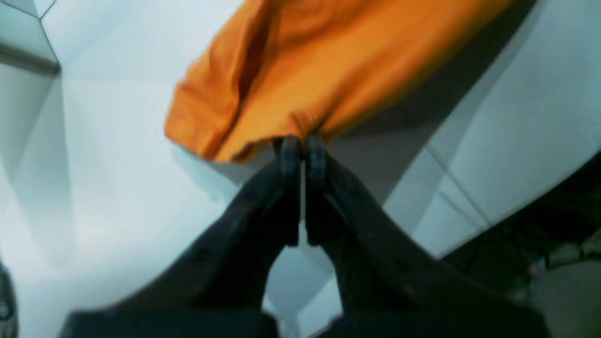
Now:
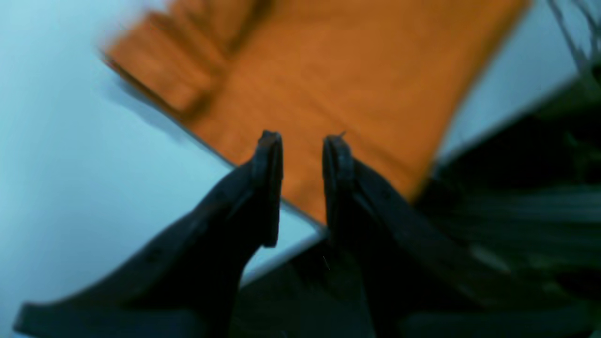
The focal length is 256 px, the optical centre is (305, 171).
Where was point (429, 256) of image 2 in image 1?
on the gripper
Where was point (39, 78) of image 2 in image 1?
[203, 173]
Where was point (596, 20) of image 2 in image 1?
out of view
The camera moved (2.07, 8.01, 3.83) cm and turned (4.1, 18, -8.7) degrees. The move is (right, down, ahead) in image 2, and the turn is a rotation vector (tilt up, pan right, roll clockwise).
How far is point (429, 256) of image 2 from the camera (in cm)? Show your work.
Same point in image 1: it moves with the camera, so can't triangulate
Depth by eye ≈ 5.6 cm
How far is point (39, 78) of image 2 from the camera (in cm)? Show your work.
Same point in image 1: (203, 173)
Lens distortion: too large to triangulate
Depth by eye ≈ 22.4 cm
